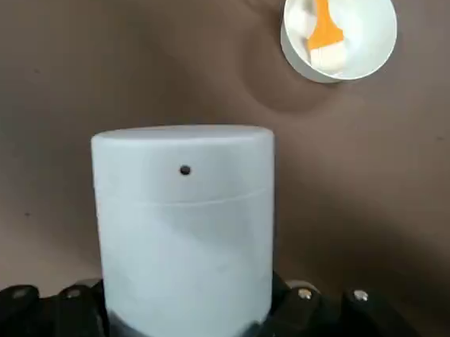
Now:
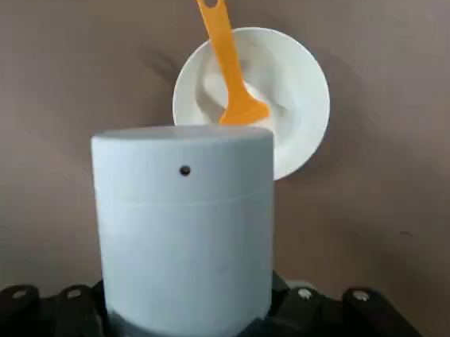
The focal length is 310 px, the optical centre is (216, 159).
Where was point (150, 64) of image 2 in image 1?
[241, 0]
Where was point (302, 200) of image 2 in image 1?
[364, 114]
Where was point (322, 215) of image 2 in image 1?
[379, 126]
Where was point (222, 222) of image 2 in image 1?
moved
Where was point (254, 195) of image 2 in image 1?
moved
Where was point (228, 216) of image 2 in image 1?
moved
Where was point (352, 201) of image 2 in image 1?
[400, 115]
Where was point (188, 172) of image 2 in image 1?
moved
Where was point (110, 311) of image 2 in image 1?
on the gripper
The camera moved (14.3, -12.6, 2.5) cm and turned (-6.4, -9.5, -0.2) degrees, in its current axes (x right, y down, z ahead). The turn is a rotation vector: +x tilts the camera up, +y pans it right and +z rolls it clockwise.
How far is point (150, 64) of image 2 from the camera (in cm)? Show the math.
Same point in image 1: (241, 0)
Lens distortion: small
Without the rotation = (241, 0) rotated by (6.4, 9.5, 0.2) degrees = (298, -52)
Shift in x = 298 - 150 = 148 px
Pixels from centre = 298 - 216 = 82 px
Depth = (focal length × move right - pixels from centre × move ahead) / shift = (310 × 14.3 - 82 × 2.5) / 148 = (4433 - 205) / 148 = 4228 / 148 = 28.6 cm
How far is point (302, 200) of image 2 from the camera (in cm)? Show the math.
Same point in image 1: (364, 114)
Lens distortion: small
Without the rotation = (364, 114) rotated by (6.4, 9.5, 0.2) degrees = (438, 72)
Shift in x = 438 - 302 = 136 px
Pixels from centre = 438 - 216 = 222 px
Depth = (focal length × move right - pixels from centre × move ahead) / shift = (310 × 14.3 - 222 × 2.5) / 136 = (4433 - 555) / 136 = 3878 / 136 = 28.5 cm
